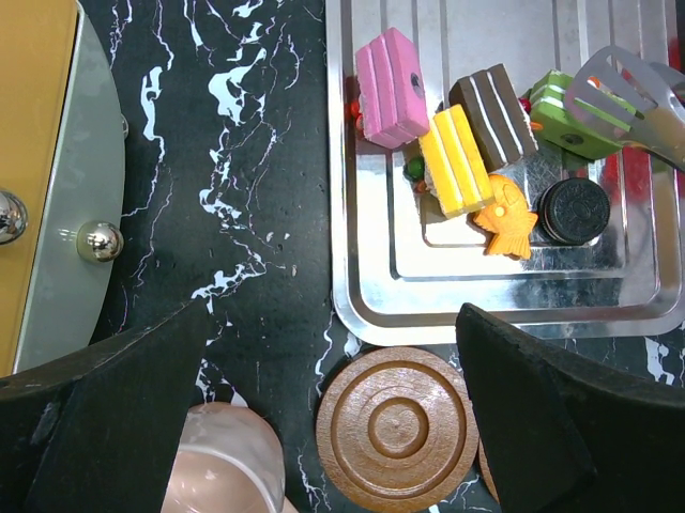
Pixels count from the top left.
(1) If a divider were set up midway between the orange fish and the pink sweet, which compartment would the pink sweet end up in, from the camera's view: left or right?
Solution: left
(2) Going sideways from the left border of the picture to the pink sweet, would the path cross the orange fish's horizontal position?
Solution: no
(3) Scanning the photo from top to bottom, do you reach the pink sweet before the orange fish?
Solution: yes
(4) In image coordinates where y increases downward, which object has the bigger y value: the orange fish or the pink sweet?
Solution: the orange fish
